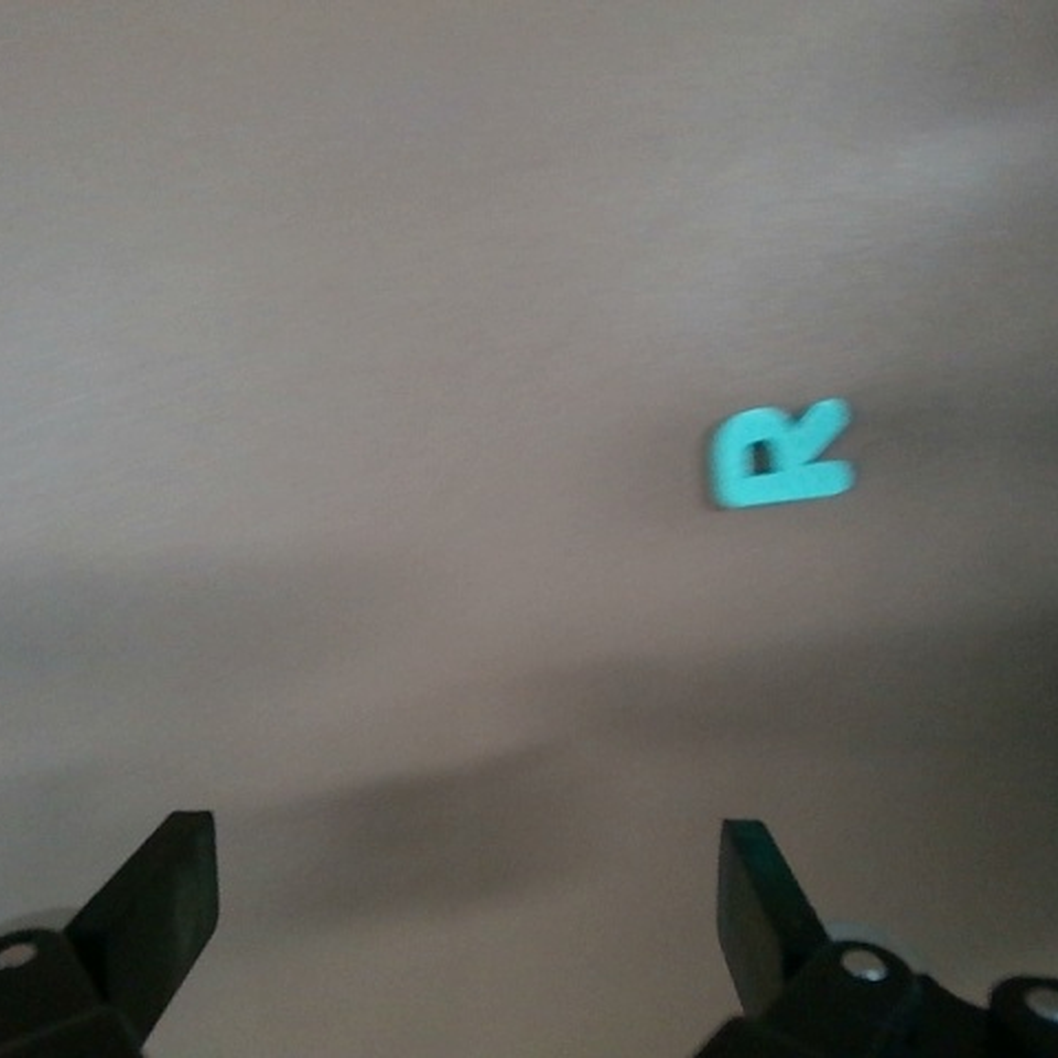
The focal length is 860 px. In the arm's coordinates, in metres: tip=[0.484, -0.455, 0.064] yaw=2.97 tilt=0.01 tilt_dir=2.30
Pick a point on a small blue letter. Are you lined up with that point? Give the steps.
Small blue letter: at (792, 446)
Spot straight below the gripper: (485, 736)
Offset right in the picture ≈ 0.083 m
Offset up in the picture ≈ 0.079 m
Picture right, in the arm's axes = (cos(yaw), sin(yaw)) = (cos(2.97), sin(2.97)) = (-0.985, 0.171)
Picture up, in the arm's axes = (-sin(yaw), cos(yaw)) = (-0.171, -0.985)
Move = offset right × picture right + offset up × picture up = 0.083 × (-0.985, 0.171) + 0.079 × (-0.171, -0.985) = (-0.095, -0.064) m
Target = tip + move = (0.484, -0.455) + (-0.095, -0.064) = (0.389, -0.519) m
Length of the move = √((-0.095)² + (-0.064)²) = 0.115 m
Lined up (within 0.02 m)? 0.115 ≥ 0.02, so no
